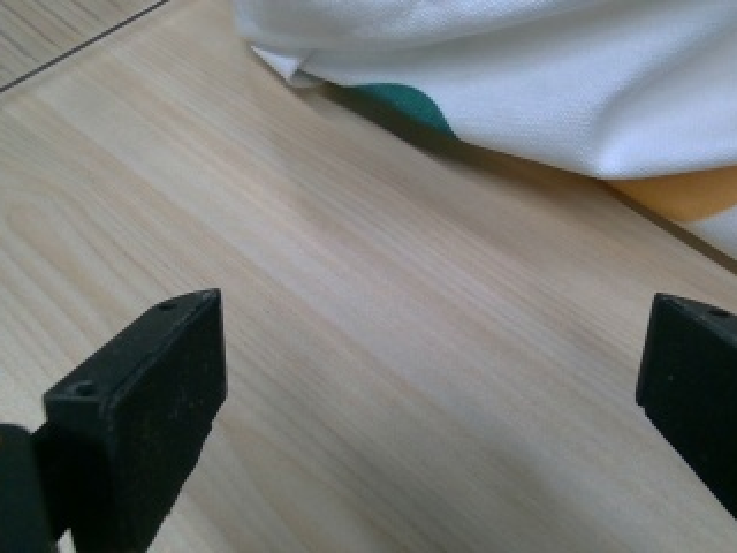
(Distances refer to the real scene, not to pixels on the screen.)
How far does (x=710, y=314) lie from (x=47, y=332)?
0.532 ft

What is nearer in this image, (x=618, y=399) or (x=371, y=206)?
(x=618, y=399)

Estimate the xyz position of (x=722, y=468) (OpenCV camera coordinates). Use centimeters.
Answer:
(5.3, 2.9, 7.4)

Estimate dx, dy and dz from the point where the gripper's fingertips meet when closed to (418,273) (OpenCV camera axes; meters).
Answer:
(0.003, -0.008, 0.040)

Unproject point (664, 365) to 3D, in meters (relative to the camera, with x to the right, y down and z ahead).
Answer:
(0.052, 0.016, 0.086)

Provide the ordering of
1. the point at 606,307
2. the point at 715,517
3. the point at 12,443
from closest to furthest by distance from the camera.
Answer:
the point at 12,443 → the point at 715,517 → the point at 606,307

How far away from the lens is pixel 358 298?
14.8 centimetres

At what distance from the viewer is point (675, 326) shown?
8.3 cm

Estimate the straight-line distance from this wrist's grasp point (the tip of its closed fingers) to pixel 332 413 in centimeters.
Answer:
4.2

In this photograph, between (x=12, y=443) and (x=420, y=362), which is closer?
(x=12, y=443)

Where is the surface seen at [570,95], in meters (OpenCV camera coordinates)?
(0.053, -0.047, 0.129)

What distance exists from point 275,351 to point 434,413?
0.154 ft

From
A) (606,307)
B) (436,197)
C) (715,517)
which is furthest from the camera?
(436,197)

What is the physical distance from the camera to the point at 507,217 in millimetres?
161

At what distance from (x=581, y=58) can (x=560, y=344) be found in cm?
7.6

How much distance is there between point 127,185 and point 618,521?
6.90 inches

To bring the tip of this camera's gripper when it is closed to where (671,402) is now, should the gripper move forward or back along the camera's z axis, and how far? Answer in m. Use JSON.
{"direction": "back", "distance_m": 0.028}

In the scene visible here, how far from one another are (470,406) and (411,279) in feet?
0.13

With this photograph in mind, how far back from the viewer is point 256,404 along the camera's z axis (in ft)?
0.44

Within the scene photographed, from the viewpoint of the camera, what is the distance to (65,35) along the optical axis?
8.21 inches

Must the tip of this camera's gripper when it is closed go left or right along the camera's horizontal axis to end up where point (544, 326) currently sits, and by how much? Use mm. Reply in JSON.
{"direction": "right", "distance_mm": 39}

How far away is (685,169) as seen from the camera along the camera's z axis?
128mm

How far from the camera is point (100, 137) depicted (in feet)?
0.59

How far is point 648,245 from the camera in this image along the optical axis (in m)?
0.15

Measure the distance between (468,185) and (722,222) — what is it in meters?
0.07

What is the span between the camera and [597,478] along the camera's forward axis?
12.3cm
